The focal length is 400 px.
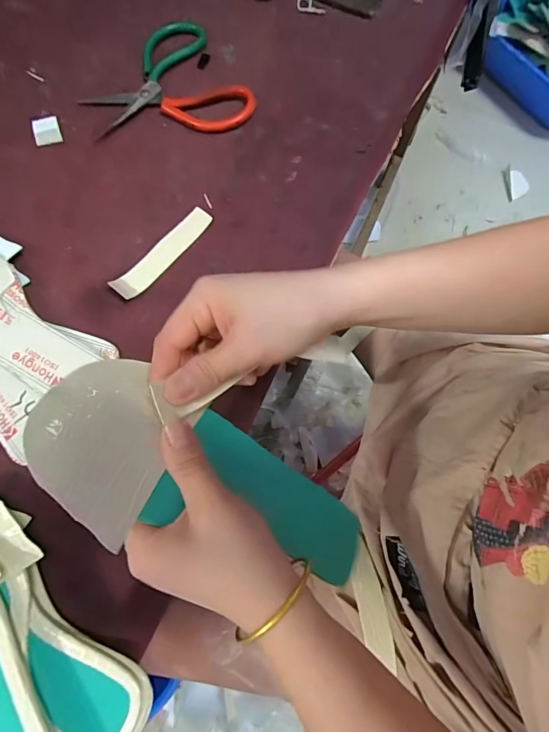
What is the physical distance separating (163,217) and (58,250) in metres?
0.110

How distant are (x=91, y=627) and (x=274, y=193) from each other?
1.408 ft

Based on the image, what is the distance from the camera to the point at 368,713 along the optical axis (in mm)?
202

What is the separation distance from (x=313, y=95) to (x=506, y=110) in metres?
1.188

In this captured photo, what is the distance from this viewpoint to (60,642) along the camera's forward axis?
28.2 centimetres

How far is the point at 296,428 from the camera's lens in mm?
968

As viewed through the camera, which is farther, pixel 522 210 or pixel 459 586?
pixel 522 210

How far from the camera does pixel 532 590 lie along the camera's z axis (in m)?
0.228

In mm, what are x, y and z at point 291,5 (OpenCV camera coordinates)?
(20, -441, 493)

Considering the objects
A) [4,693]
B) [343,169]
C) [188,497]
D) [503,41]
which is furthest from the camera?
[503,41]

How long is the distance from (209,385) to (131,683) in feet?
0.693

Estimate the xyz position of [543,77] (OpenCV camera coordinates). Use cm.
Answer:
(81.8, -87.5, 122.4)

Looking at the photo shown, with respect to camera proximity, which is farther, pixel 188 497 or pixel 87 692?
pixel 87 692

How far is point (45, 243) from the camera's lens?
40.5 cm

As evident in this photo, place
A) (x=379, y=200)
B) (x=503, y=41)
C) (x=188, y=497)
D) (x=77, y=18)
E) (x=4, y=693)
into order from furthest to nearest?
(x=503, y=41), (x=379, y=200), (x=77, y=18), (x=4, y=693), (x=188, y=497)

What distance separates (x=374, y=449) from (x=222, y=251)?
26.8 centimetres

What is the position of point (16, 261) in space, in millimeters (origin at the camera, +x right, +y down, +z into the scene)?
(-254, -103, 397)

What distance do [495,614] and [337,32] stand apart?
60.3cm

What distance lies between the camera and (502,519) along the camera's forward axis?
0.833ft

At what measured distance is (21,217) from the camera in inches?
16.23

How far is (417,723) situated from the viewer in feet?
0.707

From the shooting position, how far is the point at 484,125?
1.292m

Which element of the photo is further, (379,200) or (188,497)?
(379,200)
